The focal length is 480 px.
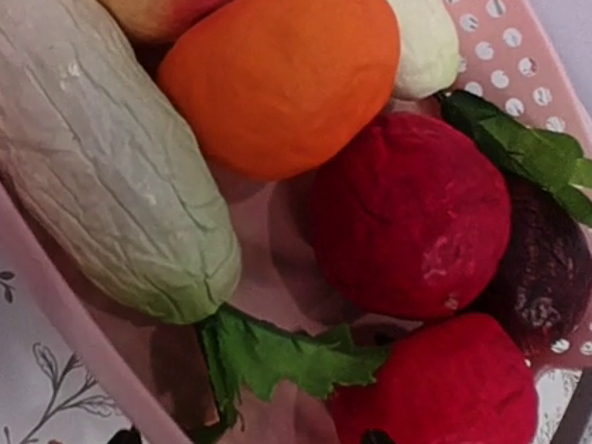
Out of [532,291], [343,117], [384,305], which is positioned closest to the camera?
[343,117]

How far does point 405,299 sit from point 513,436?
6.3 cm

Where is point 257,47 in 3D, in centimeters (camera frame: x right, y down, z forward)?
(-0.9, -4.4, 11.5)

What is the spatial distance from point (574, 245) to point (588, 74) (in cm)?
29.1

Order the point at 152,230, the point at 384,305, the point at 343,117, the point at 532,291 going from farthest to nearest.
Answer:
1. the point at 532,291
2. the point at 384,305
3. the point at 343,117
4. the point at 152,230

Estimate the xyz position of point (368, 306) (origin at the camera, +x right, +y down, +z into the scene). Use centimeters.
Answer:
(2.5, 2.8, 15.9)

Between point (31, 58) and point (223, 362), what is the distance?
94mm

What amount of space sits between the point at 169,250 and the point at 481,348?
0.338 feet

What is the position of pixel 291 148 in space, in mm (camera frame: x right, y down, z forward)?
(-1, -20, 131)

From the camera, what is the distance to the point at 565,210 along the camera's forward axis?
0.190m

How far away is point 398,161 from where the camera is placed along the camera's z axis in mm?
144

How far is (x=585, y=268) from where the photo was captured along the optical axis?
0.191 m

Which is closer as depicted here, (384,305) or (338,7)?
(338,7)

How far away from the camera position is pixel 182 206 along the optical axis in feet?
0.378

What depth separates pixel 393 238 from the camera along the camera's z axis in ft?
0.462

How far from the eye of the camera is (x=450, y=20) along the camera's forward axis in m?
0.187

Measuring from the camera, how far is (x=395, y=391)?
0.468 feet

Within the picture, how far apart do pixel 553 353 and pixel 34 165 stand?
22.1cm

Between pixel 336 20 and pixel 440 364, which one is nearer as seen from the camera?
pixel 336 20

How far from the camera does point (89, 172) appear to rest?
105mm

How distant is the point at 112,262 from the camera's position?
0.360 ft

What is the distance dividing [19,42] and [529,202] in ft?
0.632

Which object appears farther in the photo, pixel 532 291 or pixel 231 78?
pixel 532 291
